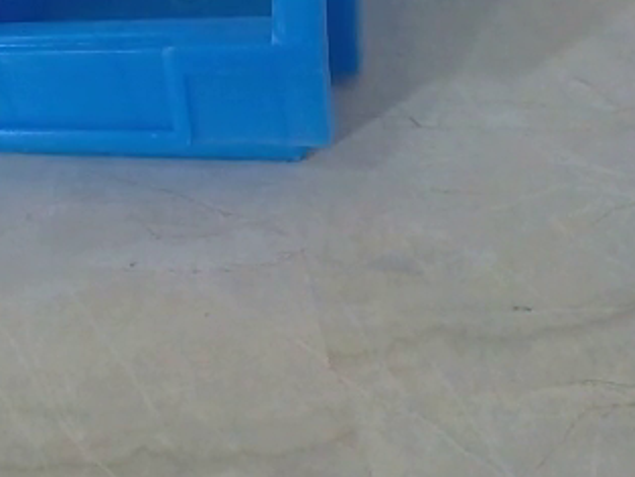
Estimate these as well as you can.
How far is the spot at pixel [201, 159] from me, looking through this camera (inches)? Return JSON.

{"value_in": 10.2}

How long would a straight line from the spot at pixel [118, 409] to the spot at pixel [222, 94] be (inches)? Return JSON.

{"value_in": 3.5}

Taking 6.2 inches as the threshold, is the spot at pixel [222, 94] beyond it from the camera? Return JSON.

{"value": true}

camera to the spot at pixel [78, 266] distance pls
(in inches) Return JSON.

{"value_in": 9.1}

Distance between the spot at pixel [92, 447] and the spot at pixel [201, 159] please
(in inches) Return JSON.

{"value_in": 4.1}

